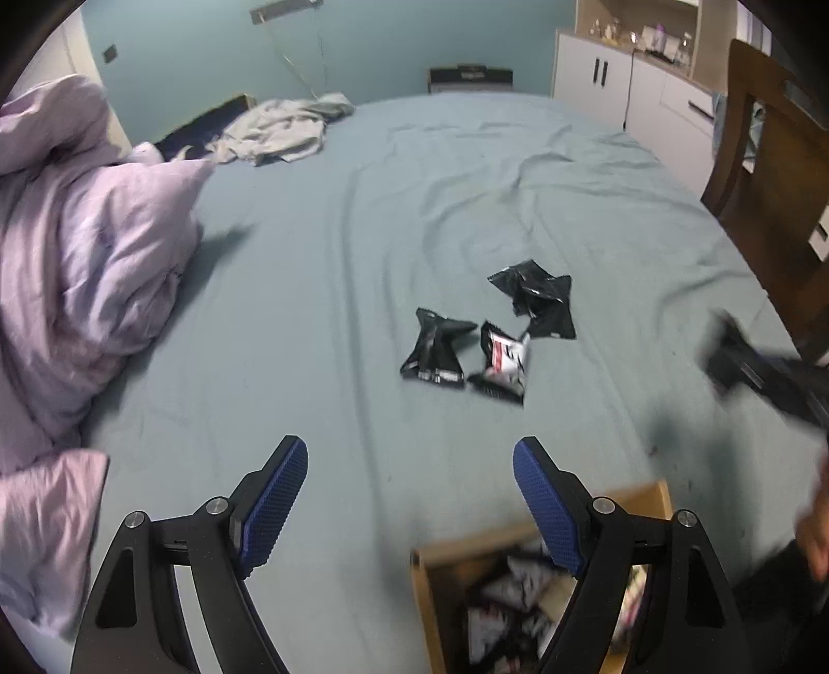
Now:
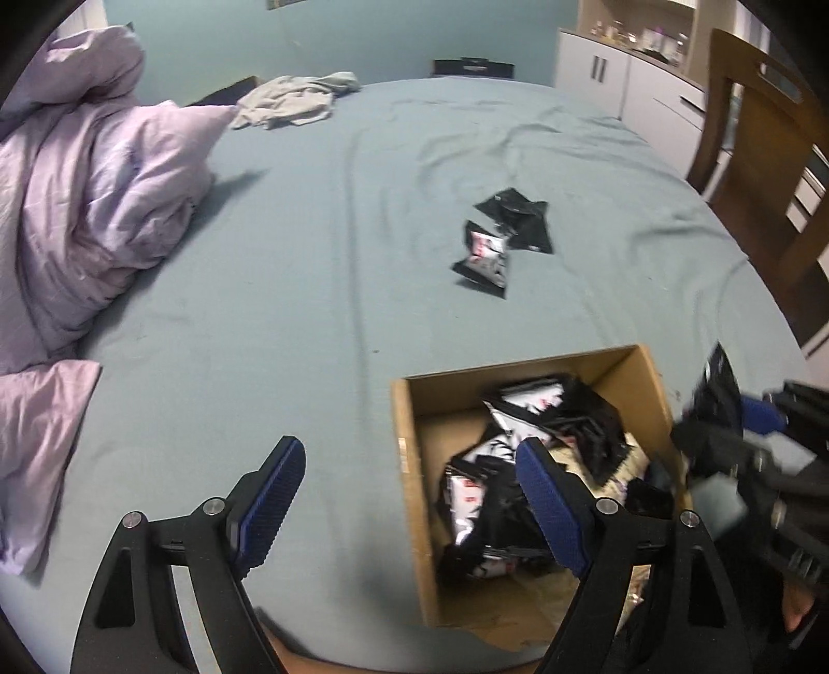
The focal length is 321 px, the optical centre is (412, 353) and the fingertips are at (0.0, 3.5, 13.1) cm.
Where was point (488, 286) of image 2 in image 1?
[506, 396]
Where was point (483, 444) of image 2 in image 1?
[497, 580]
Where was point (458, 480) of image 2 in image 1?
[474, 613]
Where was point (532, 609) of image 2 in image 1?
out of view
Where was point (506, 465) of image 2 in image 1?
[520, 609]
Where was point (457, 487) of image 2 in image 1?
[473, 619]
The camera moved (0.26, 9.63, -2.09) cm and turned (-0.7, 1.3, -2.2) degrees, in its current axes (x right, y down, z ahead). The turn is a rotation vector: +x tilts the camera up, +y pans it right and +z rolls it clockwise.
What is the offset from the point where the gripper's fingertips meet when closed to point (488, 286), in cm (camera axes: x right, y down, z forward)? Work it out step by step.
In image 1: (506, 396)
Lens distortion: small
With the camera's turn undone = (506, 396) rotated by (0.7, -1.3, 2.2) degrees = (496, 395)
Shift in y = 395 - 286 = 109 px
Pixels from centre = 395 - 353 = 42 px
Depth = (focal length · move down - pixels from centre · move ahead) / shift = (321 · 9.63 - 42 · (-2.09)) / 109 = (3091.23 - (-87.78)) / 109 = 3179.01 / 109 = 29.2 cm
Right of the camera ≈ 7.2 cm
Down from the camera ≈ -6.3 cm
From the fingertips = (right, down, depth) - fingertips = (7.2, -6.3, 29.2) - (0.0, 3.5, 13.1) = (7.2, -9.8, 16.1) cm
If I closed now, would that point be between the fingertips? no
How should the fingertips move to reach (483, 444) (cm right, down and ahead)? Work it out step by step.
In image 1: (497, 580)
Lens distortion: too large to triangulate
Depth ≈ 19.9 cm
Right of the camera ≈ 4.7 cm
Down from the camera ≈ 5.9 cm
From the fingertips = (right, down, depth) - fingertips = (4.7, 5.9, 19.9) - (0.0, 3.5, 13.1) = (4.7, 2.4, 6.8) cm
If I closed now, would that point be between the fingertips? no
